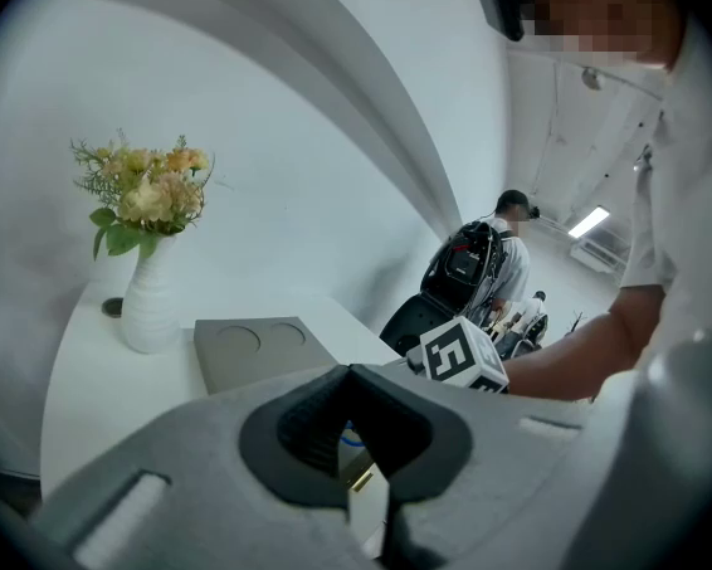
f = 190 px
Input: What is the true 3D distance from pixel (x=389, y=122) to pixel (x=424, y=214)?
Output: The segment joining pixel (x=389, y=122) and pixel (x=424, y=214) has a length of 665 mm.
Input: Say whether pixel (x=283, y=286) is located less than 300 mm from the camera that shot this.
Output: no
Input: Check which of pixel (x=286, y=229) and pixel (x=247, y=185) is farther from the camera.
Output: From the camera's viewpoint, the farther of pixel (x=286, y=229) and pixel (x=247, y=185) is pixel (x=286, y=229).
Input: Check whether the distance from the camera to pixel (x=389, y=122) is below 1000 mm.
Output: yes
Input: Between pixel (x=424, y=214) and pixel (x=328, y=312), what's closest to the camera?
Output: Checking pixel (x=424, y=214) against pixel (x=328, y=312), the one with less depth is pixel (x=328, y=312).
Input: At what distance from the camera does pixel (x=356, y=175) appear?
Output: Pixel (x=356, y=175) has a depth from the camera of 615 mm.
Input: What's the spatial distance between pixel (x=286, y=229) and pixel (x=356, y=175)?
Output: The distance of pixel (x=286, y=229) from pixel (x=356, y=175) is about 319 mm.
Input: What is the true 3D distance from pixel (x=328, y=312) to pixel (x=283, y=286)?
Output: Taking depth into account, pixel (x=328, y=312) and pixel (x=283, y=286) are 192 mm apart.
